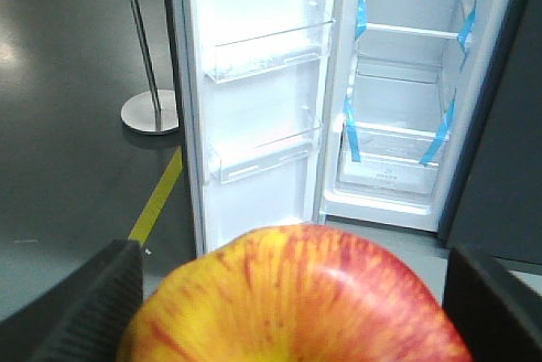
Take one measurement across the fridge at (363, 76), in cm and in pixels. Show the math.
Actual size ≈ 73.7 cm
Edge pixels: (174, 76), (501, 76)
Apparent size = 501 - 174 = 327 px
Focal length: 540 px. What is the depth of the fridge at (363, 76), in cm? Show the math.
Distance from the camera = focal length × actual size / apparent size = 540 × 73.7 / 327 = 121.7 cm
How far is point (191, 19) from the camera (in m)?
1.010
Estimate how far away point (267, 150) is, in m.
1.308
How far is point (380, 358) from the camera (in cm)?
8.6
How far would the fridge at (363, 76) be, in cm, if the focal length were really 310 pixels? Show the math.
Distance from the camera = focal length × actual size / apparent size = 310 × 73.7 / 327 = 69.9 cm
